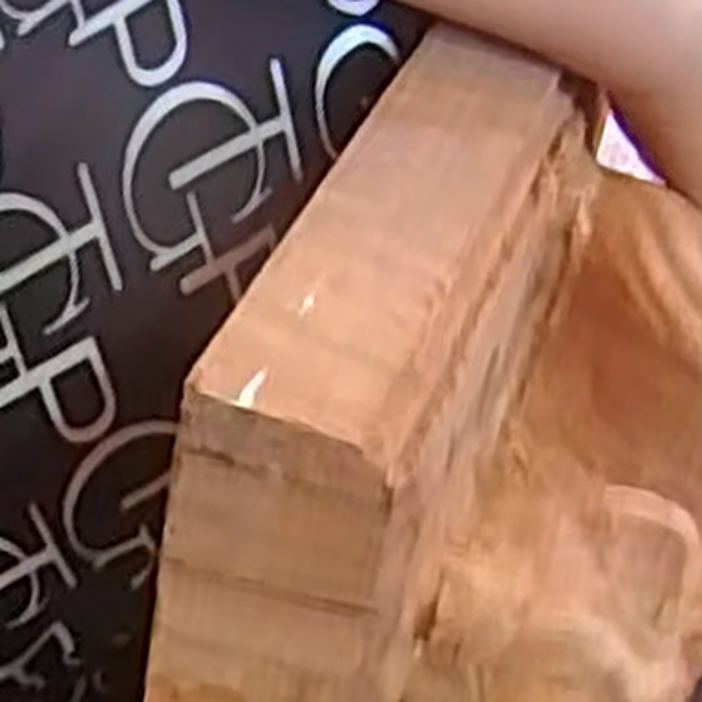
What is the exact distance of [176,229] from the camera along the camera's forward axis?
30.9 centimetres

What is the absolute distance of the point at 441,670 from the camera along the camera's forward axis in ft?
0.887

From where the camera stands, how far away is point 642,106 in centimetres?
30.8

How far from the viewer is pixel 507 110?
0.960 feet

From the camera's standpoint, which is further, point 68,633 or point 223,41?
point 68,633

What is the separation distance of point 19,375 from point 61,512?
0.107 ft

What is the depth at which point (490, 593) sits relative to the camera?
264mm

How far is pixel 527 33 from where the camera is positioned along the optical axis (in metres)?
0.304

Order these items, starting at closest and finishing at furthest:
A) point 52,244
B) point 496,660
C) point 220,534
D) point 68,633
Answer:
point 220,534 < point 496,660 < point 52,244 < point 68,633

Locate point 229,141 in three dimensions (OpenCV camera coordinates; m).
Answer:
(-0.025, -0.044, 0.305)

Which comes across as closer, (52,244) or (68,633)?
(52,244)

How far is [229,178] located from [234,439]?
10.1 centimetres

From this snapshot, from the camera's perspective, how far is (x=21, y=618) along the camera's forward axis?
0.339 m

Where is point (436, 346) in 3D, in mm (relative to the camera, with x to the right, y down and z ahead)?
(14, -1, 236)

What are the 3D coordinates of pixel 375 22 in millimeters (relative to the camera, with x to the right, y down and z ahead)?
(5, -72, 313)

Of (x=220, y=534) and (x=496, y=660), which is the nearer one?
(x=220, y=534)

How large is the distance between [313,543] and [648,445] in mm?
100

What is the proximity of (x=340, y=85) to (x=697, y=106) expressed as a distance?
7.8 centimetres

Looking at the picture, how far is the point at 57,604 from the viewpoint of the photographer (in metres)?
0.341

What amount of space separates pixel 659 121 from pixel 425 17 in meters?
0.057

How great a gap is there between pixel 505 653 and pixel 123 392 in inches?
3.93

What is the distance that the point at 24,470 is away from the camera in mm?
320

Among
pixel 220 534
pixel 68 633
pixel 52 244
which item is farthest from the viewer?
pixel 68 633
